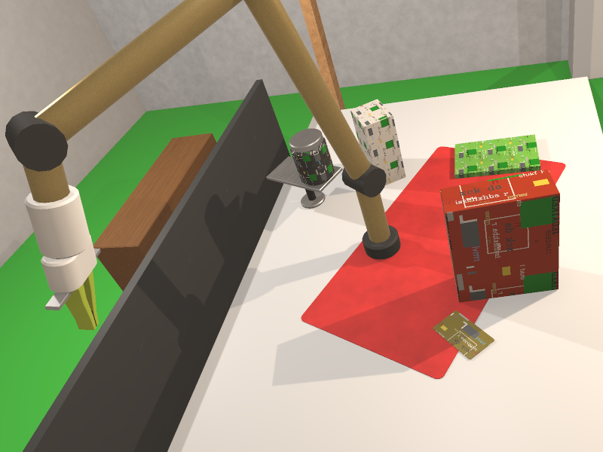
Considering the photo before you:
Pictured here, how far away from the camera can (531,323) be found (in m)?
0.843

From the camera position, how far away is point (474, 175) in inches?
45.19

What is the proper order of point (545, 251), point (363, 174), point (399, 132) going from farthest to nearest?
1. point (399, 132)
2. point (363, 174)
3. point (545, 251)

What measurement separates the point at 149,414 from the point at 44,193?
0.568 m

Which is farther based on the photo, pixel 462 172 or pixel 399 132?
pixel 399 132

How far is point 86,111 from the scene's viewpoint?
0.609m

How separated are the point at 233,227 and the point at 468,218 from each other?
71.0 cm

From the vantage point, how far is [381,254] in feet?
3.378

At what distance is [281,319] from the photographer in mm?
1004

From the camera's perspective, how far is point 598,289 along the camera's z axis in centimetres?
85.4

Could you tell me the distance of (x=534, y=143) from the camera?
1156mm

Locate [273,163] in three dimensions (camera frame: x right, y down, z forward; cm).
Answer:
(-8.3, -18.9, 160.8)

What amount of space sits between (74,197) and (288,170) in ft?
2.106

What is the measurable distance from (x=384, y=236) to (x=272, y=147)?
68.3 cm

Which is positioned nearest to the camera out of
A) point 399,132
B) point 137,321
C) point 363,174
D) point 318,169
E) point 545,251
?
point 545,251

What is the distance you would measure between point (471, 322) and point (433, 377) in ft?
0.397

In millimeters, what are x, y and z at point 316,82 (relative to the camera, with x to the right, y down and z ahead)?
(23, -214, 791)

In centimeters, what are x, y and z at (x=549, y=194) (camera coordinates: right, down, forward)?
(35.1, -4.4, 75.2)

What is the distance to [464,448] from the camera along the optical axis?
72.9cm

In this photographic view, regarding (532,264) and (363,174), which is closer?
(532,264)

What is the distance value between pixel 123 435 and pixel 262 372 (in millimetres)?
281

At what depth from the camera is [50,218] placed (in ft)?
2.058
